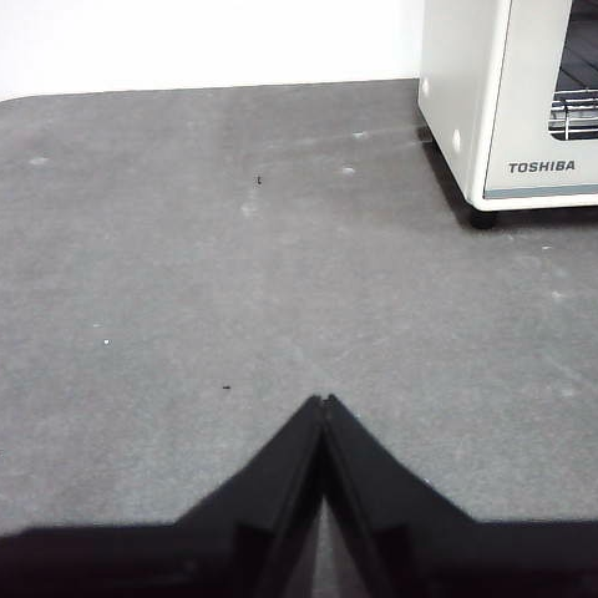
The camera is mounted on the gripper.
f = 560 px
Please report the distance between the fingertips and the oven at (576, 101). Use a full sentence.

The straight-line distance between the gripper tips and the oven at (576, 101) is 29.2 cm.

